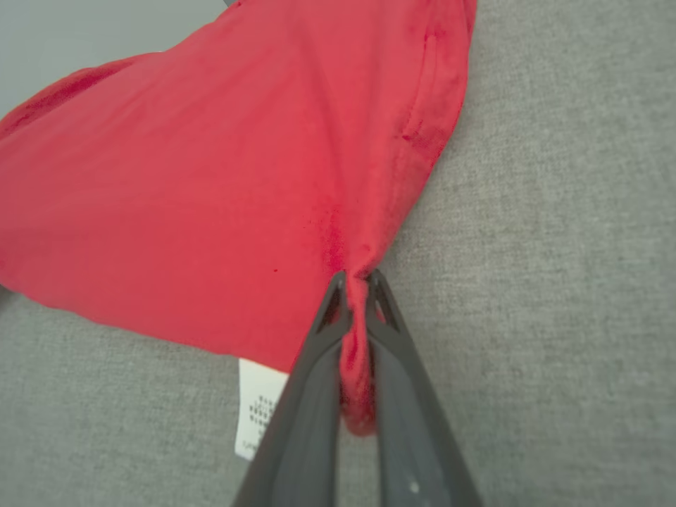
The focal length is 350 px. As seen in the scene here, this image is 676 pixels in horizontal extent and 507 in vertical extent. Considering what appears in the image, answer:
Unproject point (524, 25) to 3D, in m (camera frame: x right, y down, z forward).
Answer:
(0.076, -0.093, 0.137)

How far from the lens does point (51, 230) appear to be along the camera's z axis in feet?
0.608

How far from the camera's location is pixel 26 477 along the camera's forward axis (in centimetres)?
14.4

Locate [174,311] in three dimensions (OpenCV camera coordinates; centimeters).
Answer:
(-6.5, 2.3, 13.9)

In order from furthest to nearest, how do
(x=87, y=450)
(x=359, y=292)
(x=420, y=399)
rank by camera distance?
(x=87, y=450), (x=359, y=292), (x=420, y=399)

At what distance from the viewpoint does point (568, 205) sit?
0.333 feet

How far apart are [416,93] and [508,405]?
0.102 meters

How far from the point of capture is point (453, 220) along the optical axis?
0.113 metres

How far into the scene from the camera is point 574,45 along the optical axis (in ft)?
0.407

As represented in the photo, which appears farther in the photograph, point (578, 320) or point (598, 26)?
point (598, 26)

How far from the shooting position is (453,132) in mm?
127

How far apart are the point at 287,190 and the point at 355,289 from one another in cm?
6.6

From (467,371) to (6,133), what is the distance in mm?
365

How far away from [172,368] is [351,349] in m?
0.092

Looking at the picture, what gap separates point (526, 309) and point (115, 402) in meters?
0.153

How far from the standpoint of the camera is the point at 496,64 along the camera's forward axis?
5.28 inches

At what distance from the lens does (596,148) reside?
10.5 centimetres

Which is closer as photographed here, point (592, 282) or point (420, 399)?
point (420, 399)

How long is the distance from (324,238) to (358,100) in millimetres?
59

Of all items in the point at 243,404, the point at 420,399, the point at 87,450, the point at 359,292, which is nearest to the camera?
the point at 420,399

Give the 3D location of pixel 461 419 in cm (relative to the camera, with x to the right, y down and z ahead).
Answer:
(3.3, 4.4, 9.2)

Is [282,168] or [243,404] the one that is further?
[282,168]

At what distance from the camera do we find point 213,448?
11.5cm
